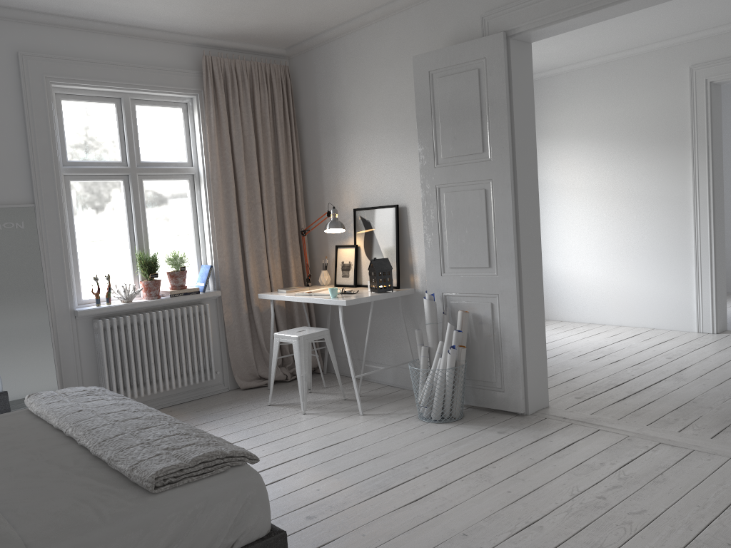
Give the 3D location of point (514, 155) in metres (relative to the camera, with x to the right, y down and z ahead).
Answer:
(0.91, -0.71, 3.86)

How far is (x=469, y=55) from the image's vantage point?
392 centimetres

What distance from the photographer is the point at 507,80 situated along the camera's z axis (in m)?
3.80

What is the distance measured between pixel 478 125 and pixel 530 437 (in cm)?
189

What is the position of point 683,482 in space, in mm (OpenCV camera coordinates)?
(1449, 961, 2883)

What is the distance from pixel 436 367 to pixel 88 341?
95.2 inches

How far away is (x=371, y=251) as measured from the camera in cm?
484

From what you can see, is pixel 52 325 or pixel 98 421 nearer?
pixel 98 421

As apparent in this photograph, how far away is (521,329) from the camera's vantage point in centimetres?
395

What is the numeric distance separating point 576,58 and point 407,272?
338 cm

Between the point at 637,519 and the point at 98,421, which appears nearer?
the point at 98,421

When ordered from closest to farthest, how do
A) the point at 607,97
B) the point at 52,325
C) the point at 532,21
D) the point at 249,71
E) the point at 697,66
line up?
the point at 532,21, the point at 52,325, the point at 249,71, the point at 697,66, the point at 607,97

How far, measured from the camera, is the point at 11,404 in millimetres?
4012

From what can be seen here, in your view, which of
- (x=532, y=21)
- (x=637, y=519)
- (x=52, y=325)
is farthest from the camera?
(x=52, y=325)

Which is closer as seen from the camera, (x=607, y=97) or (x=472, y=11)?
(x=472, y=11)

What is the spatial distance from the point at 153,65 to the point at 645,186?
4.71m

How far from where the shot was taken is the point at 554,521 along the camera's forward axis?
8.56 feet

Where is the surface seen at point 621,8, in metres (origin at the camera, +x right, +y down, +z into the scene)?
(1.36, -1.40, 3.38)

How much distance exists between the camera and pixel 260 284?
5175 mm

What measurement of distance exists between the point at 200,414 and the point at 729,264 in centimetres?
721

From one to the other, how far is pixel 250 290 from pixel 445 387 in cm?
189

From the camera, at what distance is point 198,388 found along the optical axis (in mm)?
4972

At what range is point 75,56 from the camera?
4.34 metres
